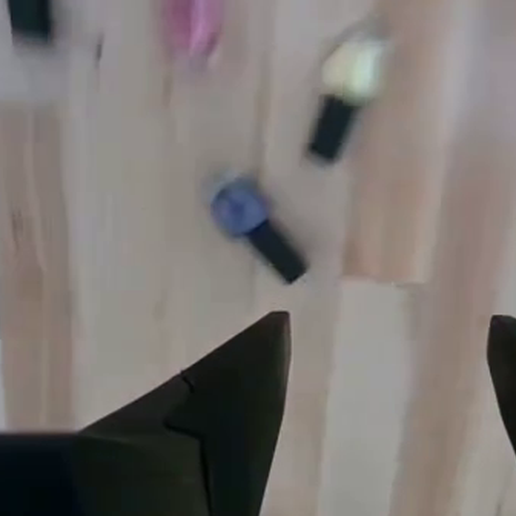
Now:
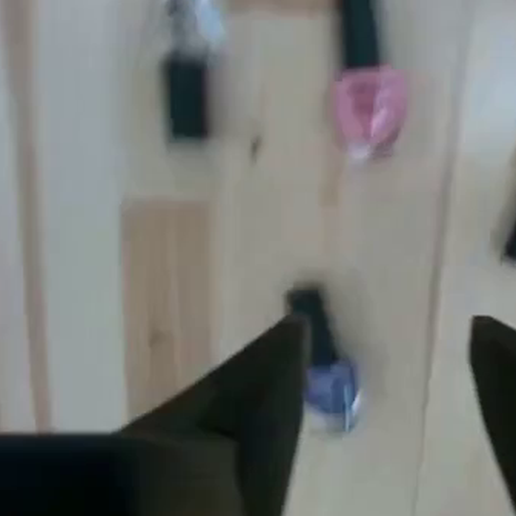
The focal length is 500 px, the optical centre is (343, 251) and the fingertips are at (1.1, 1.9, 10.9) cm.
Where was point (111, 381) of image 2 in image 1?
out of view
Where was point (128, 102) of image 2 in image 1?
out of view
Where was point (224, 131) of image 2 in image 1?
[69, 33]
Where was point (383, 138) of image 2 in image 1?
[204, 48]
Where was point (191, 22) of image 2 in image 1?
out of view
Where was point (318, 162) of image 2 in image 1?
[153, 67]
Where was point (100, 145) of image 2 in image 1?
out of view
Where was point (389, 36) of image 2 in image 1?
out of view
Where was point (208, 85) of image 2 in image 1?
out of view
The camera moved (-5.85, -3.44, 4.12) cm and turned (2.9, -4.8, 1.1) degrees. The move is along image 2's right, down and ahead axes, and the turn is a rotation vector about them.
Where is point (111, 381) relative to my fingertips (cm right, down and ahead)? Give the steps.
In image 1: out of view, so can't triangulate
Estimated depth ~ 21.7 cm
Right of the camera = (x - centre x) * depth / focal length = (111 - 343) * 21.7 / 500 = -10.1 cm
Down from the camera = (y - centre y) * depth / focal length = (381 - 251) * 21.7 / 500 = 5.6 cm
From the fingertips = (right, down, depth) - fingertips = (-10.1, 5.6, 21.7) - (1.1, 1.9, 10.9) = (-11.2, 3.7, 10.8) cm
Would the fingertips close on that exact spot? no
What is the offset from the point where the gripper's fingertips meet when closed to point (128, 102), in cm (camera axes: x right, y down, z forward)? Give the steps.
In image 1: out of view, so can't triangulate
Estimated depth ~ 19.2 cm
Right of the camera = (x - centre x) * depth / focal length = (128 - 343) * 19.2 / 500 = -8.3 cm
Down from the camera = (y - centre y) * depth / focal length = (102 - 251) * 19.2 / 500 = -5.7 cm
From the fingertips = (right, down, depth) - fingertips = (-8.3, -5.7, 19.2) - (1.1, 1.9, 10.9) = (-9.4, -7.6, 8.3) cm
Would the fingertips close on that exact spot? no
